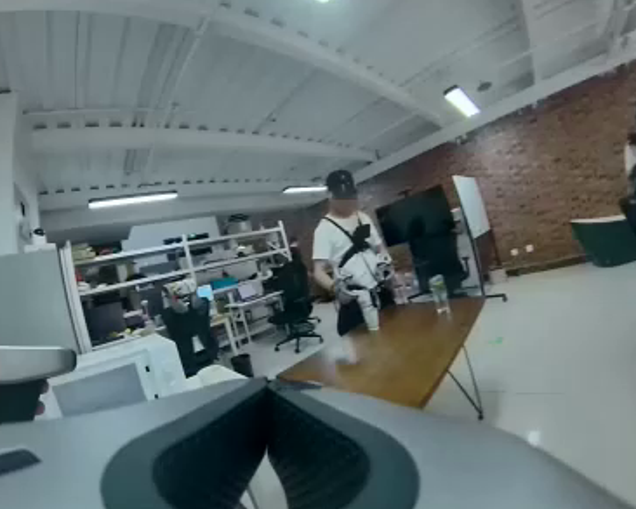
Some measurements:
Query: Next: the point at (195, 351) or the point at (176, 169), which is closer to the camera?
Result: The point at (195, 351)
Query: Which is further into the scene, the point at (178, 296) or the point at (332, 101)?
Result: The point at (332, 101)
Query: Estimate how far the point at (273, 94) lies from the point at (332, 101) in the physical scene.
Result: 0.81 m
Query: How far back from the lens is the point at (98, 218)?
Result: 3.22 m
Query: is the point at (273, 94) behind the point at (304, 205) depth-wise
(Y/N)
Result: N
